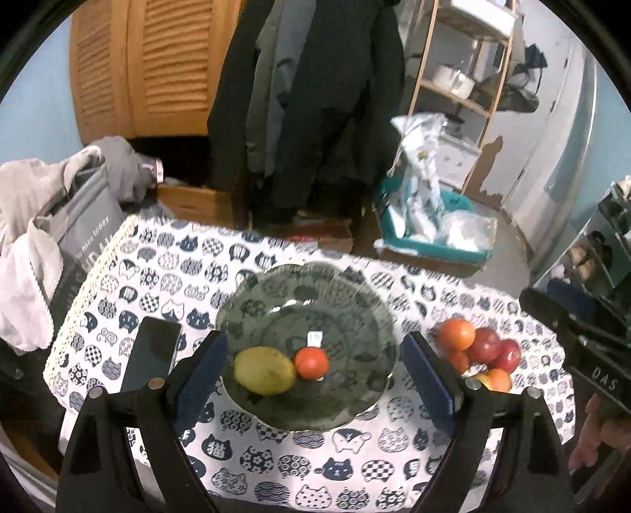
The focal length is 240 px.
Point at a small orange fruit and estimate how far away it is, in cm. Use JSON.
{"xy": [312, 363], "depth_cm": 28.6}
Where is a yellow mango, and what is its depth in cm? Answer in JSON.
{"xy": [264, 370], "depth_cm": 25.9}
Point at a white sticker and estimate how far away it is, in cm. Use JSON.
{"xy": [314, 338], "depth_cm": 34.8}
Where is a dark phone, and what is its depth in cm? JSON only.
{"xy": [150, 357], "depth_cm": 27.6}
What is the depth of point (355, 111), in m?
0.498
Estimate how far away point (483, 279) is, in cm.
103.3
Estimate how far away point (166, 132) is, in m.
0.572
